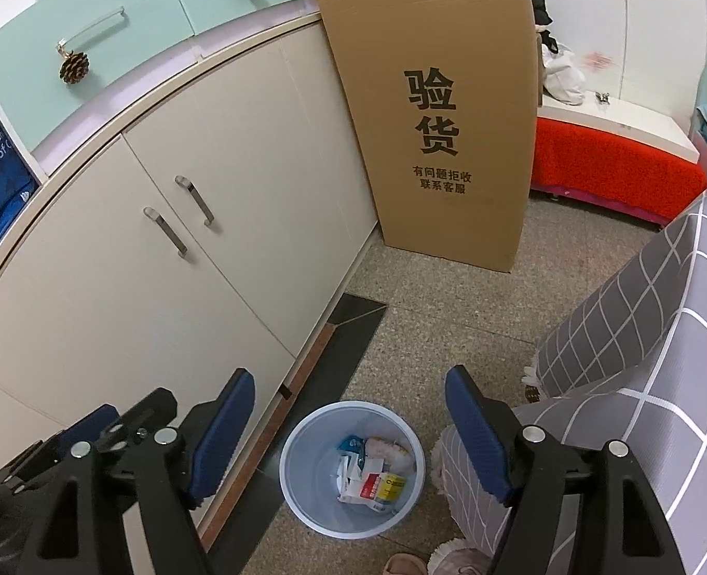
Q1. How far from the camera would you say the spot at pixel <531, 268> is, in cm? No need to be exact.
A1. 89 cm

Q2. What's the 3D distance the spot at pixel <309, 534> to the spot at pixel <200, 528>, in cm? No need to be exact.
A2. 30 cm

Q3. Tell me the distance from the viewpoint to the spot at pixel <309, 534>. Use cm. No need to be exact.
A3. 60 cm

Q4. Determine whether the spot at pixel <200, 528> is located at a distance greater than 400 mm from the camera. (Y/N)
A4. Y

